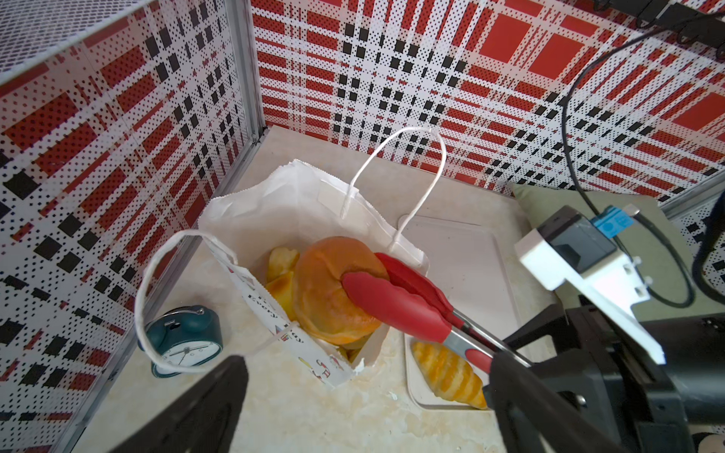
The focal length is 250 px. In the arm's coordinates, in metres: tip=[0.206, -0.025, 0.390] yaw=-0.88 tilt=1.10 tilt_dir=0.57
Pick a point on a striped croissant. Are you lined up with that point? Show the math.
Striped croissant: pixel (454, 382)
Spot straight below the gripper: (310, 405)
Gap right in the image ~ 0.227 m
Gap up in the image ~ 0.028 m
Image right, in the arm's axes = (cos(yaw), sin(yaw)) = (cos(-0.88), sin(-0.88)) = (0.637, -0.771)
Image up, in the arm's axes = (-sin(yaw), cos(yaw)) = (0.771, 0.637)
Move = gap right * image right + gap up * image up = 0.227 * (0.637, -0.771) + 0.028 * (0.771, 0.637) = (0.166, -0.157) m
Target = tip + move = (0.206, -0.025) + (0.166, -0.157) = (0.372, -0.182) m
Length of the move = sqrt(0.166**2 + (-0.157)**2) = 0.228 m
Lined up (within 0.02 m)? 0.228 >= 0.02, so no
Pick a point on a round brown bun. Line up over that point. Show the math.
Round brown bun: pixel (330, 318)
Spot straight below the gripper: (310, 405)
Gap right in the image ~ -0.004 m
Gap up in the image ~ 0.049 m
Image right, in the arm's axes = (cos(yaw), sin(yaw)) = (cos(-0.88), sin(-0.88)) = (0.637, -0.771)
Image up, in the arm's axes = (-sin(yaw), cos(yaw)) = (0.771, 0.637)
Move = gap right * image right + gap up * image up = -0.004 * (0.637, -0.771) + 0.049 * (0.771, 0.637) = (0.035, 0.034) m
Target = tip + move = (0.206, -0.025) + (0.035, 0.034) = (0.241, 0.009) m
Length of the move = sqrt(0.035**2 + 0.034**2) = 0.049 m
Lined up to begin with (within 0.02 m)? 0.049 >= 0.02, so no
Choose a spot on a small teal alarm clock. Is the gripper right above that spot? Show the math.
Small teal alarm clock: pixel (184, 334)
Spot straight below the gripper: (310, 405)
Gap right in the image ~ -0.181 m
Gap up in the image ~ 0.073 m
Image right, in the arm's axes = (cos(yaw), sin(yaw)) = (cos(-0.88), sin(-0.88)) = (0.637, -0.771)
Image up, in the arm's axes = (-sin(yaw), cos(yaw)) = (0.771, 0.637)
Move = gap right * image right + gap up * image up = -0.181 * (0.637, -0.771) + 0.073 * (0.771, 0.637) = (-0.059, 0.186) m
Target = tip + move = (0.206, -0.025) + (-0.059, 0.186) = (0.147, 0.161) m
Length of the move = sqrt((-0.059)**2 + 0.186**2) = 0.195 m
Lined up (within 0.02 m)? 0.195 >= 0.02, so no
